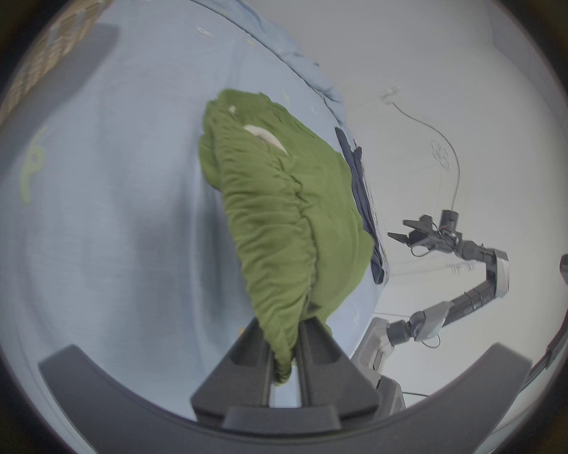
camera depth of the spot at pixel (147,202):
80 mm
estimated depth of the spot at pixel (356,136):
1035 mm
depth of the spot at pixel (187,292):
88 mm
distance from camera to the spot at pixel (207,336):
88 mm
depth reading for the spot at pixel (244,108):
150 mm
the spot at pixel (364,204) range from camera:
606 mm
